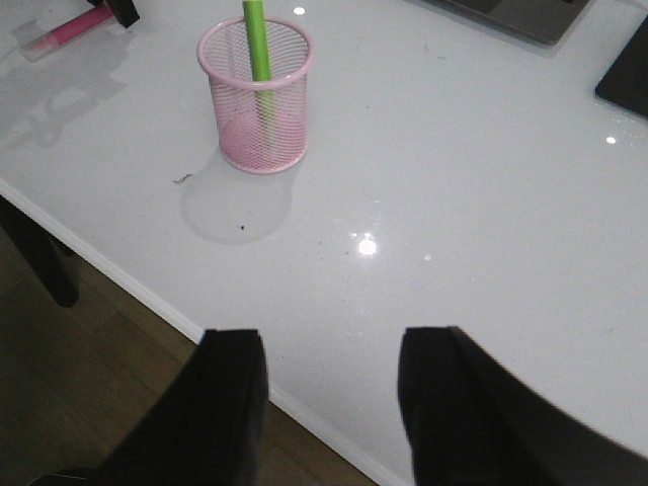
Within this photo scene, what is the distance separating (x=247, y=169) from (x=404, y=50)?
0.784 feet

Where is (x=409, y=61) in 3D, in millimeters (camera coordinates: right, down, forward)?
(95, -183, 538)

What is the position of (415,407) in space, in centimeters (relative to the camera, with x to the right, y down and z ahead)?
(1.8, 3.3, 9.4)

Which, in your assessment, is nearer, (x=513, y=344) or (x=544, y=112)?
(x=513, y=344)

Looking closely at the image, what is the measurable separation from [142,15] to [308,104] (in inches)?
9.26

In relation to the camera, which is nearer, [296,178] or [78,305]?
[296,178]

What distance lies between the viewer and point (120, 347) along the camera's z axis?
118.2cm

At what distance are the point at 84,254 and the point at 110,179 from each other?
0.075m

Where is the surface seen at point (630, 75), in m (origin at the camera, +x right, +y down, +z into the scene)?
(0.327, -0.165, 0.532)

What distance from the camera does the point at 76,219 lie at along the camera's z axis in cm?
40.8

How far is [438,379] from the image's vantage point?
0.303ft

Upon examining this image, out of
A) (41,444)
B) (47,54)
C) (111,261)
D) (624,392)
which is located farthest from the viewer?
(41,444)

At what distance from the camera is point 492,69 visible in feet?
1.755

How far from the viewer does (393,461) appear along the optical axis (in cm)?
31.2

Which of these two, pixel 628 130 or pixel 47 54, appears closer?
pixel 628 130

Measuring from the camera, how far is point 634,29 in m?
0.587

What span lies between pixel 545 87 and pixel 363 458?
41.1cm

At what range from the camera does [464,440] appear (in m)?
0.078

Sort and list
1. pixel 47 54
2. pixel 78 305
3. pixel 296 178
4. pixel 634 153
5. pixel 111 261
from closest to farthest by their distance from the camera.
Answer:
1. pixel 111 261
2. pixel 296 178
3. pixel 634 153
4. pixel 47 54
5. pixel 78 305

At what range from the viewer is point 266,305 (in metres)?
0.369

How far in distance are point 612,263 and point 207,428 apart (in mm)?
405

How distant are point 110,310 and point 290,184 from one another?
3.179 feet

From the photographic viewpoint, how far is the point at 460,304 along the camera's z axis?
37.5 centimetres
